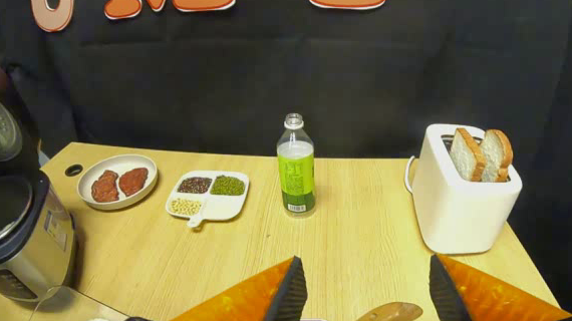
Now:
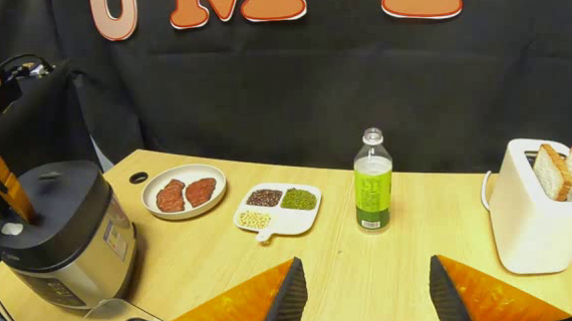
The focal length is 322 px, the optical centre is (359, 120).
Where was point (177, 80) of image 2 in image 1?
[109, 71]
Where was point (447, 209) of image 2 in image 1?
[371, 192]
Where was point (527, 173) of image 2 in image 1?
[443, 155]
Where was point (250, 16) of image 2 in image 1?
[181, 6]
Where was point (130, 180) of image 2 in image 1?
[66, 172]
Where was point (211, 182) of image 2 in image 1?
[143, 171]
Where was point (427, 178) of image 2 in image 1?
[352, 163]
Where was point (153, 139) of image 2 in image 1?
[86, 131]
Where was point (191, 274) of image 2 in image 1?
[129, 262]
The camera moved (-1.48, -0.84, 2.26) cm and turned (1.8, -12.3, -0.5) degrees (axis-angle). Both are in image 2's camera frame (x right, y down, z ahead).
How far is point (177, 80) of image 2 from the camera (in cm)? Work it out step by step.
Same point in image 1: (109, 71)
Lens distortion: too large to triangulate
Depth by eye: about 72.8 cm
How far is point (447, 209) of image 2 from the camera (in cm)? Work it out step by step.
Same point in image 1: (371, 192)
Lens distortion: too large to triangulate
Depth by eye: about 56.2 cm
